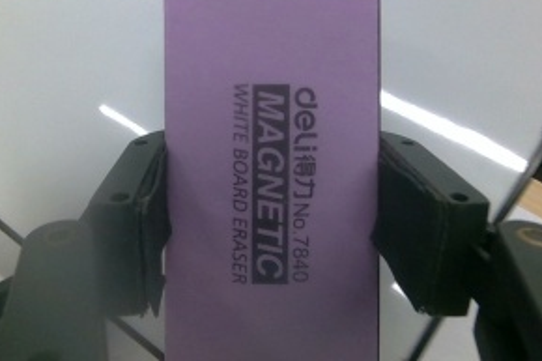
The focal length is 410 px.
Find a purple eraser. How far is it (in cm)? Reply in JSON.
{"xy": [273, 8], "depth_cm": 8.1}
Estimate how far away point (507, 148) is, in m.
0.131
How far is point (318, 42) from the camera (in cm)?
8.1
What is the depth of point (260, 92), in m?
0.083
